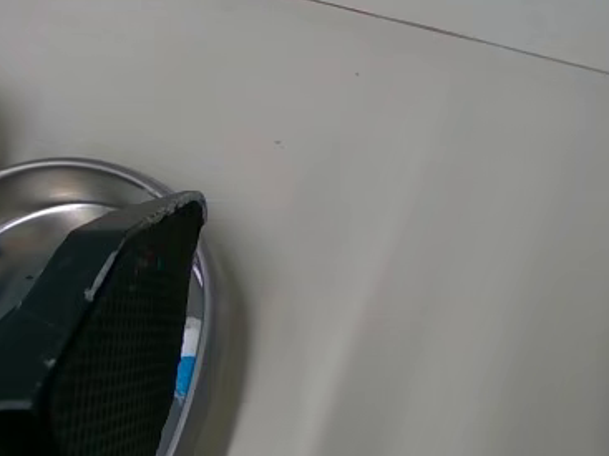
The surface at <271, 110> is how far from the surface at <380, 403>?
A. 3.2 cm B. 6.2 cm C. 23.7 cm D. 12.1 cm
D. 12.1 cm
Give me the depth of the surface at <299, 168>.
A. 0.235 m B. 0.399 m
A. 0.235 m
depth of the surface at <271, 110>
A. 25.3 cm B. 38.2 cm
A. 25.3 cm
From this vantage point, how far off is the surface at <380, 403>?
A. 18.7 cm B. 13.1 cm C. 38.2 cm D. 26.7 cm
A. 18.7 cm
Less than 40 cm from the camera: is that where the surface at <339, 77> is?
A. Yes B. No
A. Yes
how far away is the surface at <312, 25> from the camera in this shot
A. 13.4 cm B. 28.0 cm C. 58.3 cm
B. 28.0 cm
